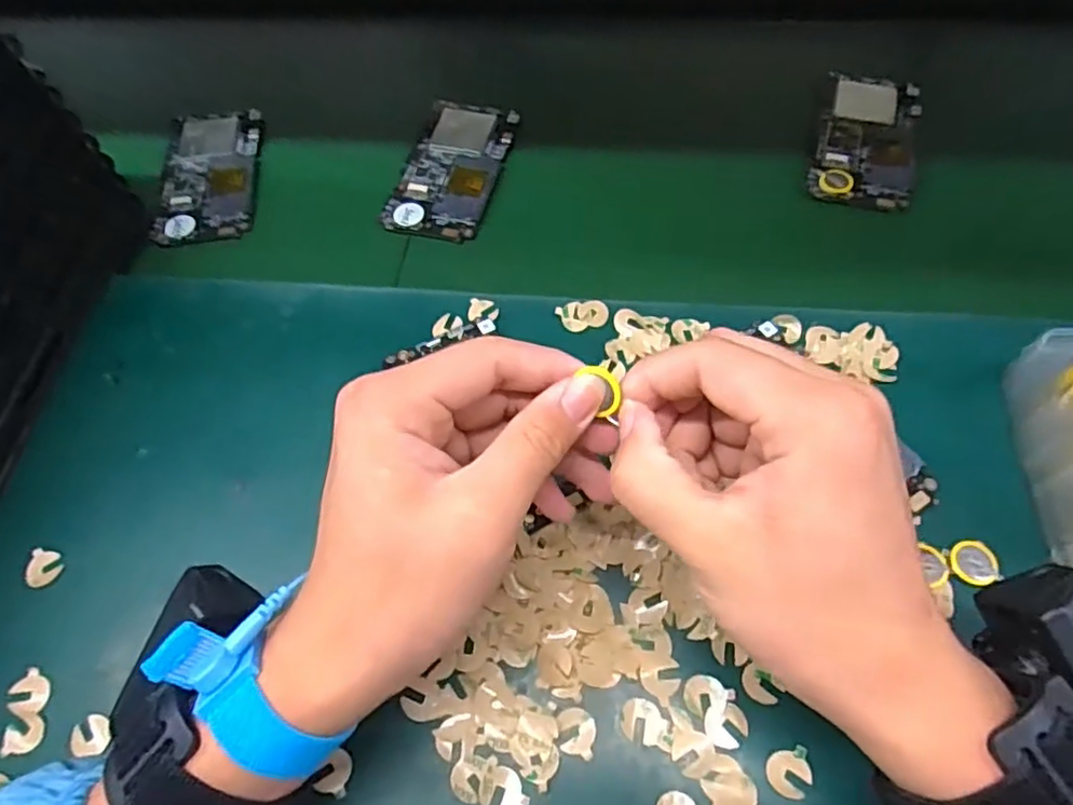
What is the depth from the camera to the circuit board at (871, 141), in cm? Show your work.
Edge pixels: (876, 78), (857, 206)
Real size across the line of sight: about 8.8 cm
Apparent size = sqrt((876 - 857)^2 + (206 - 78)^2) = 129 px
Focal length: about 680 px
Distance = focal length * real size / apparent size = 680 * 8.8 / 129 = 46.4 cm
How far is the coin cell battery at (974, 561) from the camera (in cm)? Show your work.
Edge pixels: (948, 564), (999, 564)
Real size across the line of sight: about 2.3 cm
Apparent size = 999 - 948 = 51 px
Distance = focal length * real size / apparent size = 680 * 2.3 / 51 = 30.7 cm
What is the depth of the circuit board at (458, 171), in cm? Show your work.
Edge pixels: (477, 105), (423, 236)
Real size across the line of sight: about 9.7 cm
Apparent size = sqrt((477 - 423)^2 + (236 - 105)^2) = 142 px
Distance = focal length * real size / apparent size = 680 * 9.7 / 142 = 46.5 cm
